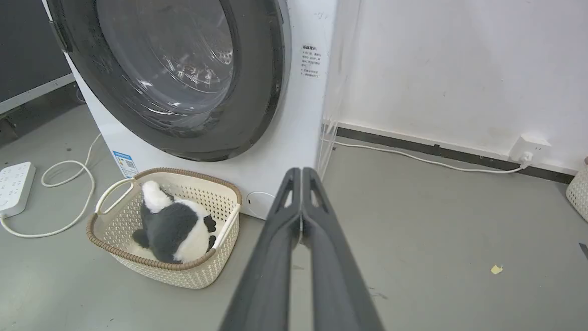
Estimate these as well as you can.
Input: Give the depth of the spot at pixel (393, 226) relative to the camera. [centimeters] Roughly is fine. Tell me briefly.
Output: The spot at pixel (393, 226) lies at roughly 72 centimeters from the camera.
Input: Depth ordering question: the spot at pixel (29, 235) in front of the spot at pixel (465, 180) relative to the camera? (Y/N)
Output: Y
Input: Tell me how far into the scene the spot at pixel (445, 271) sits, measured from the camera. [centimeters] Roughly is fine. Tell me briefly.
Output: In camera coordinates, the spot at pixel (445, 271) has a depth of 62 centimeters.
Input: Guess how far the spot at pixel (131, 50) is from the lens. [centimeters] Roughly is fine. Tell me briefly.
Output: The z-distance from the camera to the spot at pixel (131, 50) is 51 centimeters.
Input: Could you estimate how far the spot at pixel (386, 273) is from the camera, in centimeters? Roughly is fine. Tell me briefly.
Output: The distance between the lens and the spot at pixel (386, 273) is 62 centimeters.
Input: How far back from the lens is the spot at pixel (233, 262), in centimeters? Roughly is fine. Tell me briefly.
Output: The distance between the lens and the spot at pixel (233, 262) is 62 centimeters.
